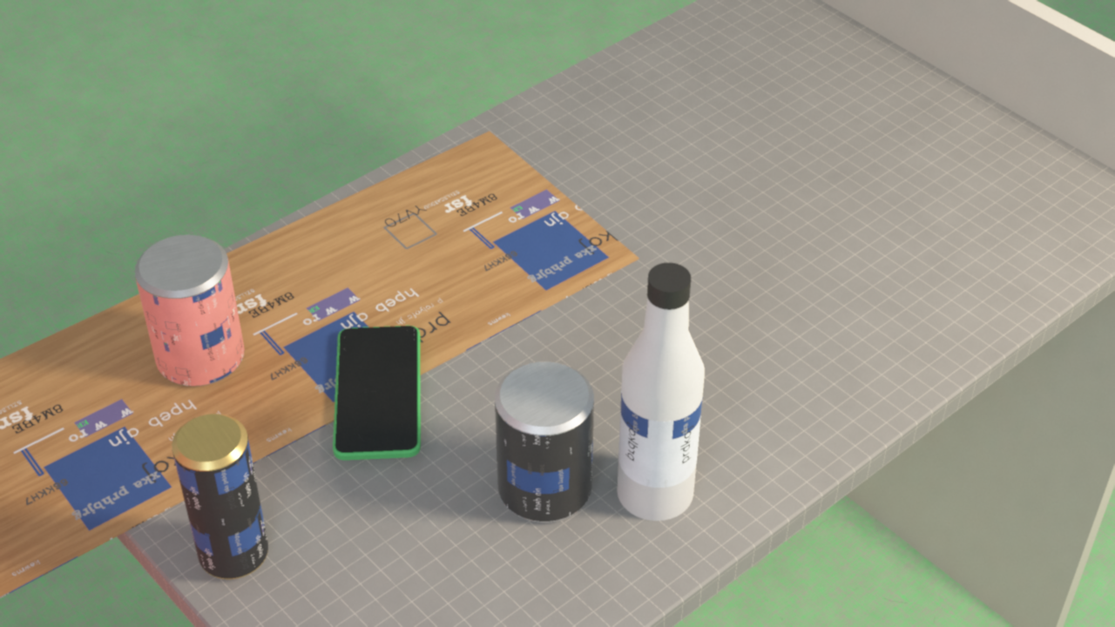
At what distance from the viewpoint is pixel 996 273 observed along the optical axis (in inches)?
59.46

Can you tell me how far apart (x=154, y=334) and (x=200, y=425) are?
19.9 cm

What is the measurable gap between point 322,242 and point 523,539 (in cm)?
38.5

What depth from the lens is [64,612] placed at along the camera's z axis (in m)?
2.089

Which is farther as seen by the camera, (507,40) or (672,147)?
(507,40)

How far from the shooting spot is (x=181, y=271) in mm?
1347

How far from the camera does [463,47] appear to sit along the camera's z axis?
293.3 centimetres

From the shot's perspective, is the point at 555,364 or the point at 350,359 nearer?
the point at 555,364

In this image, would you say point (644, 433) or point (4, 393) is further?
point (4, 393)

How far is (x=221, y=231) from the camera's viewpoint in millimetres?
2592

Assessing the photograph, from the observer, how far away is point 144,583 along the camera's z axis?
2.121 m

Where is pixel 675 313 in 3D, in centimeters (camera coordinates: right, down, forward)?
(8.2, 0.0, 117.5)

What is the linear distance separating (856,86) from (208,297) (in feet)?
2.350

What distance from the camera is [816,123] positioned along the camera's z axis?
5.459 ft

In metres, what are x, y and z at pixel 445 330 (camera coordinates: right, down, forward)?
(-0.096, 0.015, 1.456)

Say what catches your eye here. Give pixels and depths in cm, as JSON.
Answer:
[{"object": "can", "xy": [544, 441], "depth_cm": 123.7}]

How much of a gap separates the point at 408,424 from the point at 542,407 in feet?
0.542

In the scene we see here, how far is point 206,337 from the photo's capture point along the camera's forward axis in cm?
136.9
